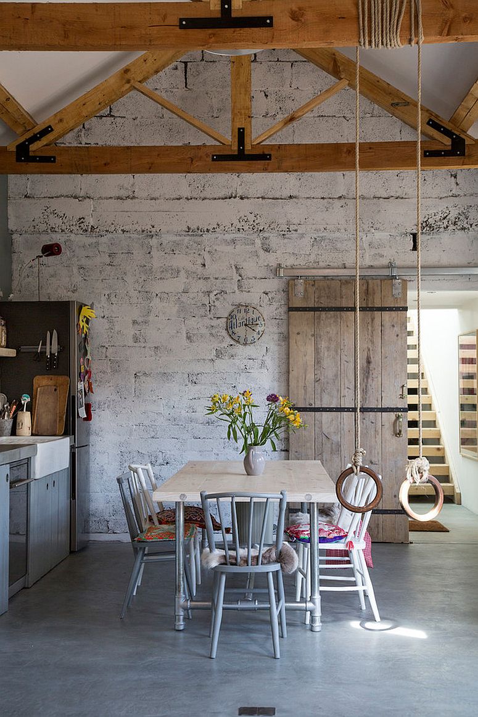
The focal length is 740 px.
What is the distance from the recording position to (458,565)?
558 cm

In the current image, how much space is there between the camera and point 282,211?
21.5 feet

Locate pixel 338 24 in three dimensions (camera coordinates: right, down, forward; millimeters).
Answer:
(491, -1639, 3635)

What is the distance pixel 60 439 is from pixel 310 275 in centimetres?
255

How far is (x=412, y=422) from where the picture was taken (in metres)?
10.3

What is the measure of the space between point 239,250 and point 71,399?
6.43 feet

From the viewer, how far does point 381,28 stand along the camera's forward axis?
358 cm

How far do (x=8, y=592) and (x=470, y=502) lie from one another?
212 inches

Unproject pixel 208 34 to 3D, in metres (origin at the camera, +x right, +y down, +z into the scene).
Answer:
(-0.15, -1.62, 3.70)

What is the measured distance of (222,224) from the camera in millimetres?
6562

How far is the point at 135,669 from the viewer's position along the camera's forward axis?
353 cm

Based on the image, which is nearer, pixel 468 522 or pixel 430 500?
pixel 468 522

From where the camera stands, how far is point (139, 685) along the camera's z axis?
3.34 meters

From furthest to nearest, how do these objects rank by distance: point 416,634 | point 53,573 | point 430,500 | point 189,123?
point 430,500 > point 189,123 > point 53,573 > point 416,634

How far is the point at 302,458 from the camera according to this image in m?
6.44

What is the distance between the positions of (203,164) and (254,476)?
98.6 inches

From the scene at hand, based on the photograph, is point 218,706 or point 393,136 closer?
point 218,706

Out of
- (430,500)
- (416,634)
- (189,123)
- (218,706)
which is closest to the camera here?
(218,706)

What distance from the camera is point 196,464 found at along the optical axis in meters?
5.43

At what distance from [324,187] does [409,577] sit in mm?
3373

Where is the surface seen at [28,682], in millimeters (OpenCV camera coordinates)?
(-967, 1489, 3402)

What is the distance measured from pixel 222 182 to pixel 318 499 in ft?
11.6
